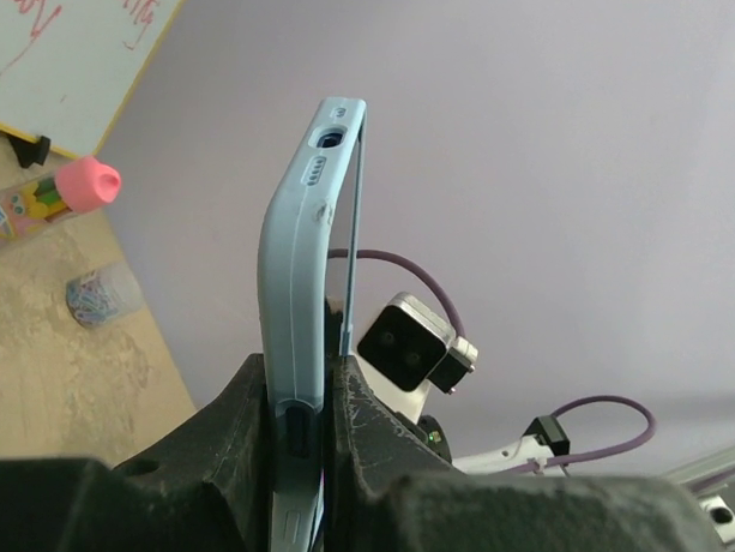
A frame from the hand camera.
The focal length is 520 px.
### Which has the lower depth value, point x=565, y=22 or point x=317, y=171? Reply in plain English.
Going with point x=317, y=171.

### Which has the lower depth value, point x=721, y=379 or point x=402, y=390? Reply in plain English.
Going with point x=402, y=390.

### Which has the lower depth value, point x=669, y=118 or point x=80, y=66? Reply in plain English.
Going with point x=80, y=66.

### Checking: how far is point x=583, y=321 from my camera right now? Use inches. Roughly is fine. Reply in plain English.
About 30 inches from the camera.

